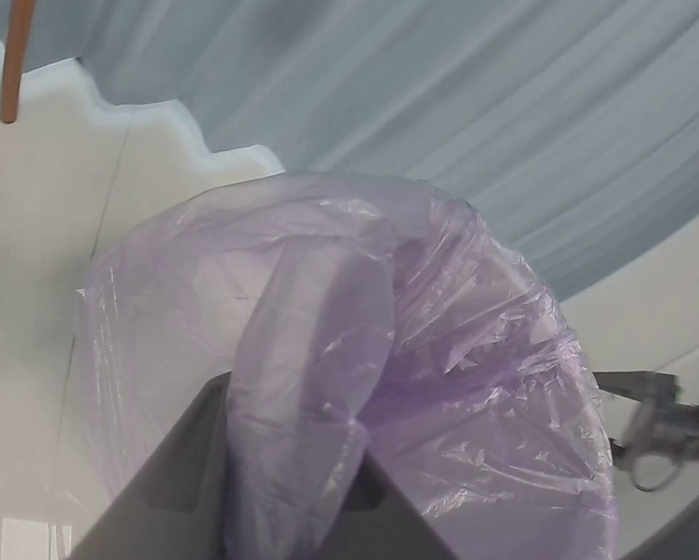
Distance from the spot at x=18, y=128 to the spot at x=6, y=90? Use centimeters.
Around 7.7 centimeters.

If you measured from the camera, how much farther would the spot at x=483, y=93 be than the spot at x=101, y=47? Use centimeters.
About 28.7 centimeters.

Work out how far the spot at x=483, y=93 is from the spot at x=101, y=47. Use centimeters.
My estimate is 69.8 centimeters.

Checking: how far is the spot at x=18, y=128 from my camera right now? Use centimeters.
Roughly 29.9 centimeters.

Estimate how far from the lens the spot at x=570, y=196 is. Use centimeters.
I'd estimate 99.9 centimeters.

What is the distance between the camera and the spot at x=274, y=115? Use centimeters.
Estimated at 57.5 centimeters.

